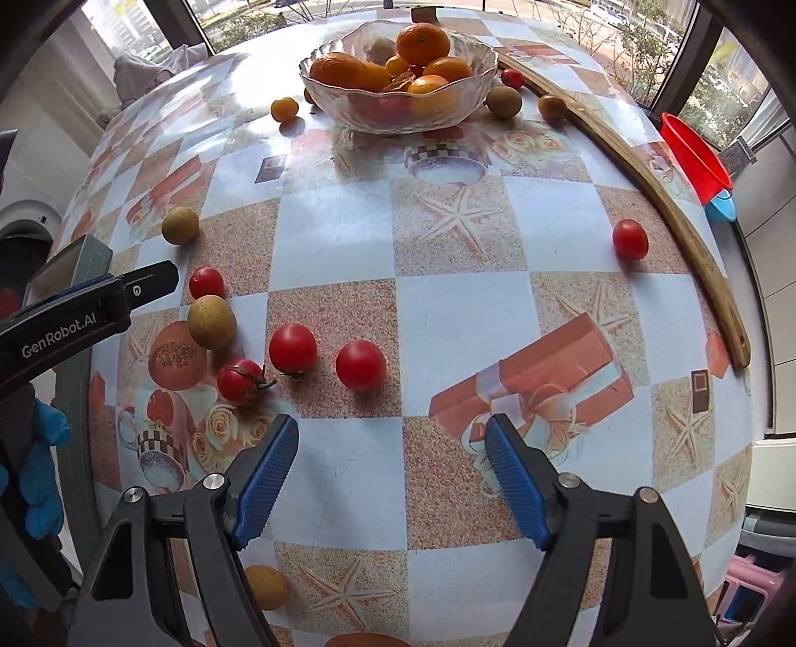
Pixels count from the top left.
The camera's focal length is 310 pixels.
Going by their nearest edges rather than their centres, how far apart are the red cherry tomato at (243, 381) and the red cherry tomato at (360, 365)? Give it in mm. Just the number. 29
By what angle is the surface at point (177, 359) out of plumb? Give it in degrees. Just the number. 90
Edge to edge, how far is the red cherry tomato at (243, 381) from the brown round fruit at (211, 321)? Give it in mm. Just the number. 14
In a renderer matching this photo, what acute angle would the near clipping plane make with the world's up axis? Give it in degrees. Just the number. 74
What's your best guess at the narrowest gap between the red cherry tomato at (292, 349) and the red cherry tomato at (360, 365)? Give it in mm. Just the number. 12
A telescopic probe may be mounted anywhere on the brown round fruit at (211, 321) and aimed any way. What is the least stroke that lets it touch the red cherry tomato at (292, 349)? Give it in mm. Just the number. 26
